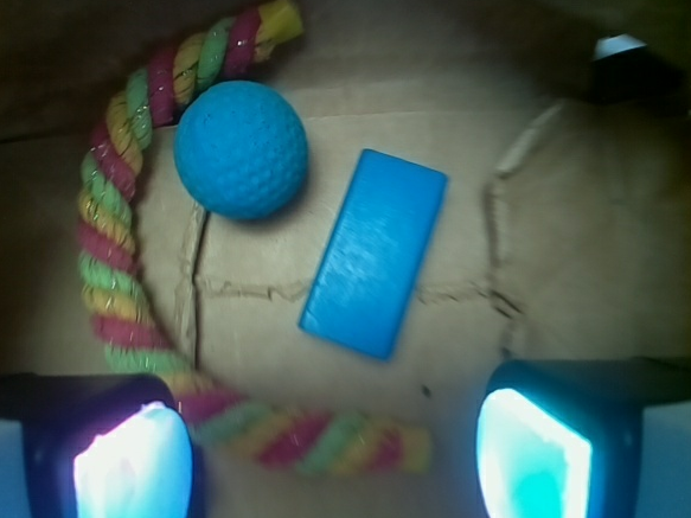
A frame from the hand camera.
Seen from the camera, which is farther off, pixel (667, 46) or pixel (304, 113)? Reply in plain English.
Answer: Pixel (304, 113) is deeper.
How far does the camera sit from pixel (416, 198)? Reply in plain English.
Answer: Somewhere near 124 millimeters.
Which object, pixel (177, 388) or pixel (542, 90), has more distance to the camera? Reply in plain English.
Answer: Farther: pixel (542, 90)
